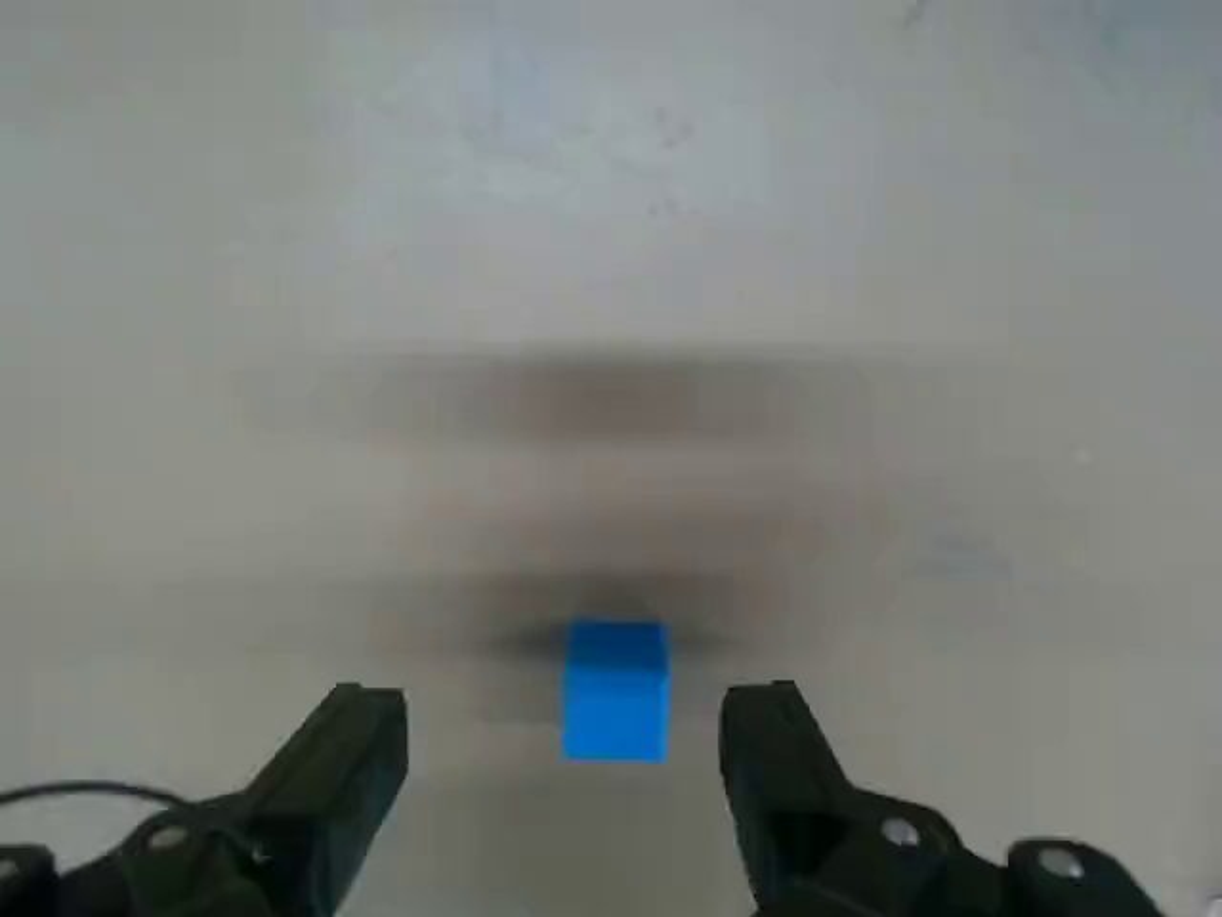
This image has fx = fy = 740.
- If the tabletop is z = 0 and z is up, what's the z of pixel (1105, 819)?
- 0.0 cm
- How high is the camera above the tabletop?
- 25.1 cm
